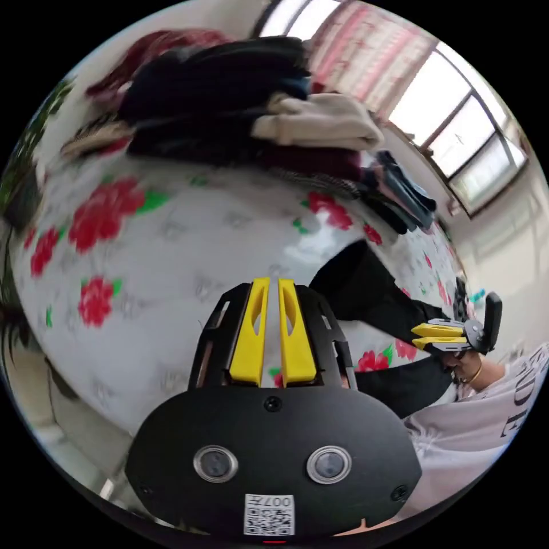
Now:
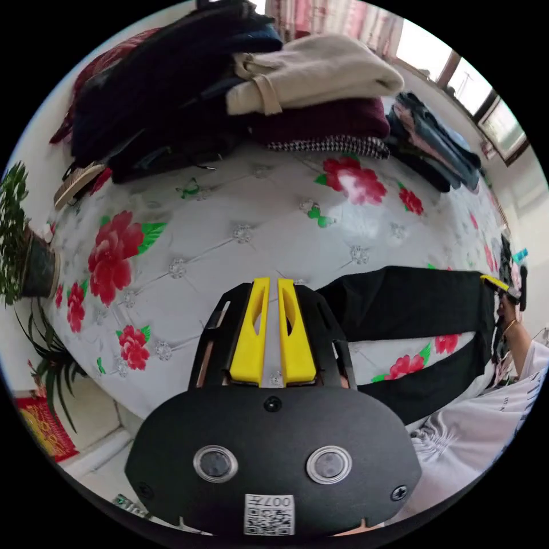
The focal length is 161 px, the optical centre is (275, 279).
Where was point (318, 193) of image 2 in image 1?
[301, 212]
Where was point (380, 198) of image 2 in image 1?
[348, 227]
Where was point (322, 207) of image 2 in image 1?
[303, 222]
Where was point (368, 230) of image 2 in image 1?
[336, 245]
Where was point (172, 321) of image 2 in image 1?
[150, 280]
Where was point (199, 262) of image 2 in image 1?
[194, 234]
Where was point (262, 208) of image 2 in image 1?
[257, 210]
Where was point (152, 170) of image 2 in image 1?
[170, 154]
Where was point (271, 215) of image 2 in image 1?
[264, 217]
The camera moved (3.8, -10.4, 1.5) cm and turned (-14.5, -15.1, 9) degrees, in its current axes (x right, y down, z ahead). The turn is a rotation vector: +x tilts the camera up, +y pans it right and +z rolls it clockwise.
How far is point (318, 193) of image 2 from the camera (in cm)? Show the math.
In image 1: (301, 212)
Lens distortion: too large to triangulate
Depth by eye ~ 29.5 cm
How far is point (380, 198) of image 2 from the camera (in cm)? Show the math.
In image 1: (348, 227)
Lens distortion: too large to triangulate
Depth by eye ~ 30.3 cm
